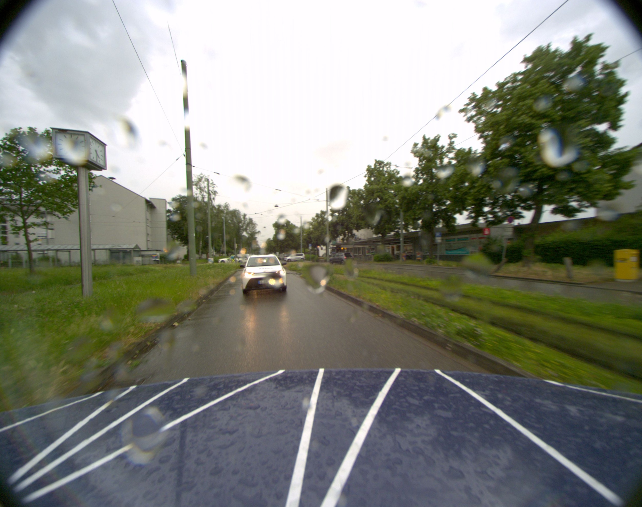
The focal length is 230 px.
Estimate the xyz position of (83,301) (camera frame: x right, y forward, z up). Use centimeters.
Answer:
(-599, 567, -115)

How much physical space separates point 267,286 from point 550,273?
1492cm

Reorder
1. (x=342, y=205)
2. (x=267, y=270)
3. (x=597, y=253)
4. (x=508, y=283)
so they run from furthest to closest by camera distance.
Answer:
1. (x=342, y=205)
2. (x=597, y=253)
3. (x=508, y=283)
4. (x=267, y=270)

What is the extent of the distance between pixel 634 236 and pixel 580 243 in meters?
2.17

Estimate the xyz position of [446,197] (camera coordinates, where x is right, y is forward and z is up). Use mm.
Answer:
(9934, 18076, 4695)

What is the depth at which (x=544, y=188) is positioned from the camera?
13056 millimetres

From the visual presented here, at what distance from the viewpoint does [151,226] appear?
146 feet

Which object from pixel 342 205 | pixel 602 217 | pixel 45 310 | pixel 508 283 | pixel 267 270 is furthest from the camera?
pixel 342 205

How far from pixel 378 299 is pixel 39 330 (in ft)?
24.5

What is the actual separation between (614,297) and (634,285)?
3297 millimetres

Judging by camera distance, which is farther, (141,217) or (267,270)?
(141,217)

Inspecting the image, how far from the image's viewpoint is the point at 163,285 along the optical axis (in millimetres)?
8982

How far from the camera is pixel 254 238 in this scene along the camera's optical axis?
2998 inches

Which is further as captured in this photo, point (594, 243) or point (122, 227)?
point (122, 227)

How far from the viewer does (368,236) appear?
146 ft

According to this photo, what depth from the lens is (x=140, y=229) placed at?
38972mm

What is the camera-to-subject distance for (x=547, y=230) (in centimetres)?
2062

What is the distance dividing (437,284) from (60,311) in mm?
11288

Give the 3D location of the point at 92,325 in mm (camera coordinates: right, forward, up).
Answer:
(-4417, 4330, -1329)

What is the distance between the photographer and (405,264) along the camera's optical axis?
2359 centimetres

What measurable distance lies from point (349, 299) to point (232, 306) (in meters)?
3.79

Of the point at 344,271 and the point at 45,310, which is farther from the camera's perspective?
the point at 344,271

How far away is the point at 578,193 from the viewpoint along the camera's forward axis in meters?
11.1
